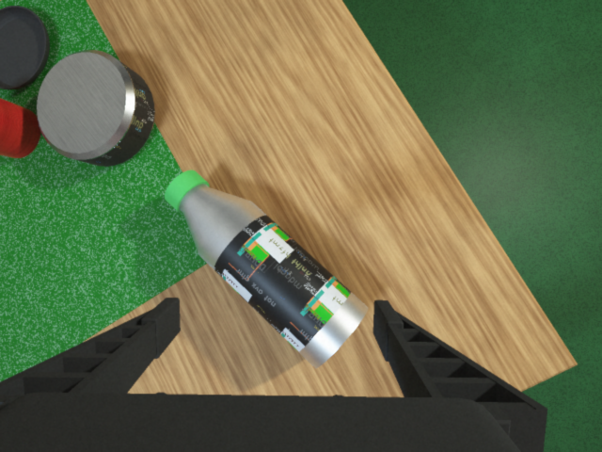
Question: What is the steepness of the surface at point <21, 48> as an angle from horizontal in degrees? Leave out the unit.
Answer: 0

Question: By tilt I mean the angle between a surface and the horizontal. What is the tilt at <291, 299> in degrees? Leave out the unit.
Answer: 3

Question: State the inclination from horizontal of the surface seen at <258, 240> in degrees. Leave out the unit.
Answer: 32

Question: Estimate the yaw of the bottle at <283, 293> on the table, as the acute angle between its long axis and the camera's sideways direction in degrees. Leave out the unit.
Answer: 42

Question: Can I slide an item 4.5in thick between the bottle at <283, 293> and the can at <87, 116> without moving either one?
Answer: No

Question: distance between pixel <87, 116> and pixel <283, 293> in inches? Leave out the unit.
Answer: 7.9

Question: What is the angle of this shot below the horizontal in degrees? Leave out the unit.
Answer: 79

